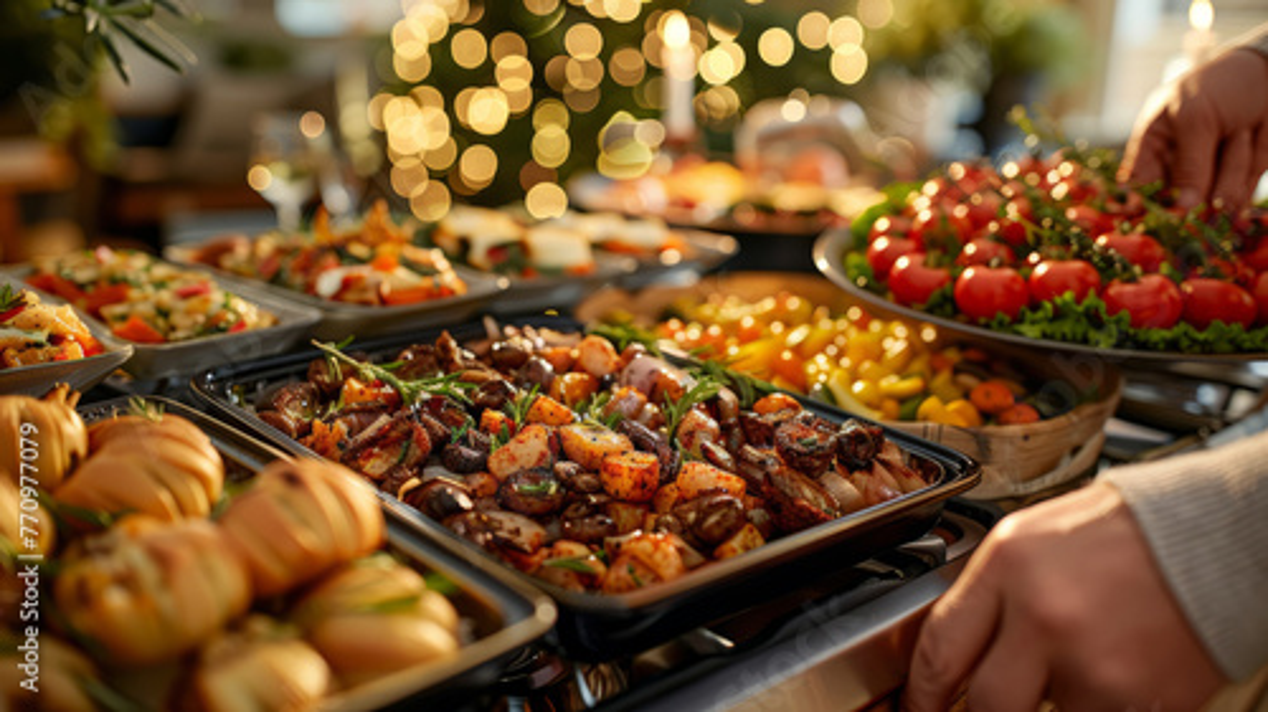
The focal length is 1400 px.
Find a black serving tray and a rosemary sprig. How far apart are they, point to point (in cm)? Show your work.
Black serving tray: pixel (663, 599), depth ≈ 56.6 cm
Rosemary sprig: pixel (399, 383), depth ≈ 72.1 cm
Gap across the image ≈ 15.7 cm
Depth gap = 72.1 − 56.6 = 15.5 cm
Distance = √(gap across the image² + depth gap²) = √(15.7² + 15.5²) = 22.1 cm
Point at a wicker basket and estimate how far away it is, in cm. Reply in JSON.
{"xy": [982, 444], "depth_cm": 77.1}
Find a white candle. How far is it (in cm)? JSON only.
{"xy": [678, 77], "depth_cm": 158.1}
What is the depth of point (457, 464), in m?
0.670
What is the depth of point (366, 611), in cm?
50.8
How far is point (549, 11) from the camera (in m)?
2.098
